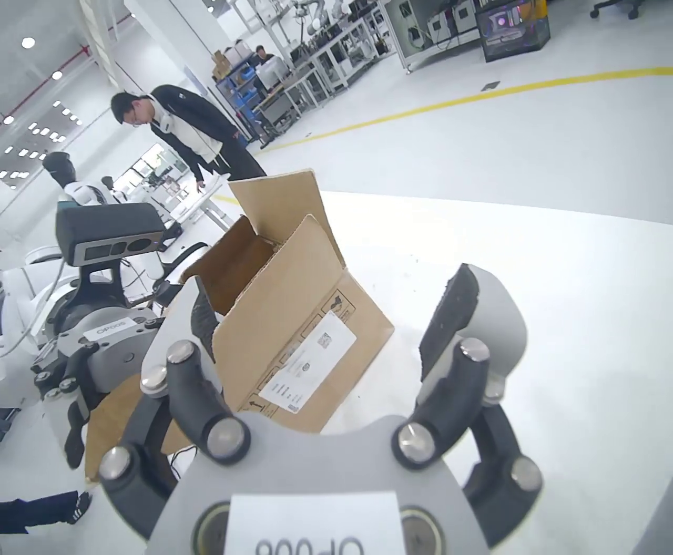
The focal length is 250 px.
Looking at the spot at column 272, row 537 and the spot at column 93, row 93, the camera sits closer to the spot at column 272, row 537.
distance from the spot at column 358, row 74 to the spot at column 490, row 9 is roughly 2.92 metres
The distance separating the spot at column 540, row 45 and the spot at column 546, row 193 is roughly 1.70 metres.
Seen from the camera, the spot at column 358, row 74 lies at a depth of 4.22 metres.
